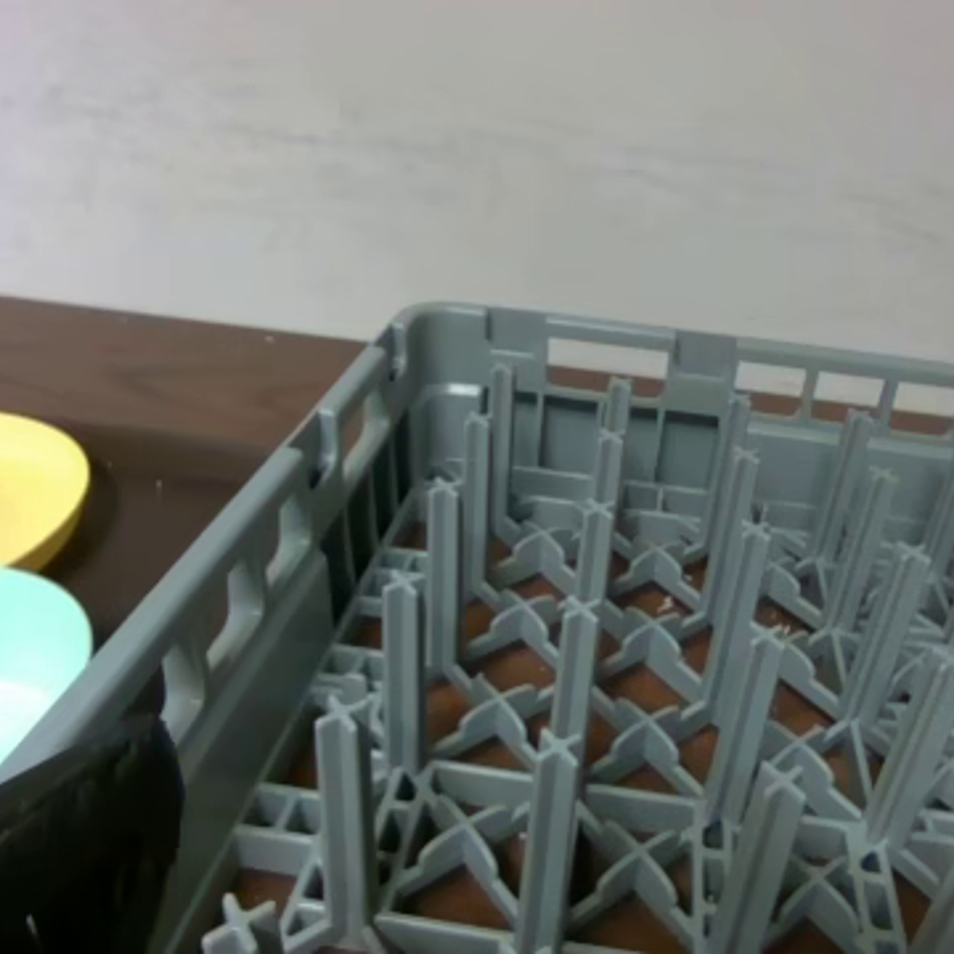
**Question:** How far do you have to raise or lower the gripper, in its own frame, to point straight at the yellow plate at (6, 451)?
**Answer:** down 9.6 centimetres

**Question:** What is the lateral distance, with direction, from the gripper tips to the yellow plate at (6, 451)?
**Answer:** left 29.1 centimetres

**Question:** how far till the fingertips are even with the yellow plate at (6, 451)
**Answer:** 31.7 centimetres

